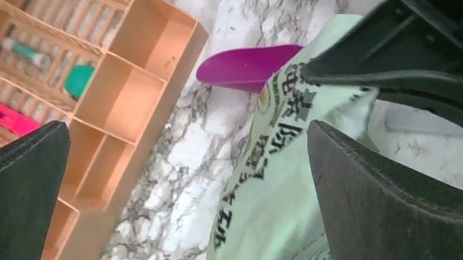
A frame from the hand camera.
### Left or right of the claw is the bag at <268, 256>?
right

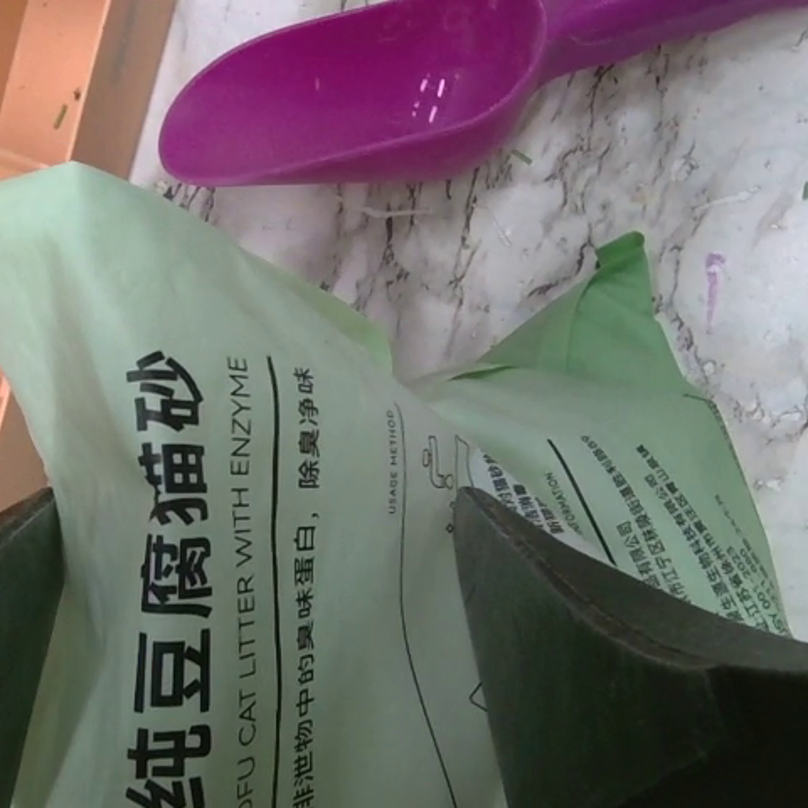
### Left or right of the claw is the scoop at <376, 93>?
right

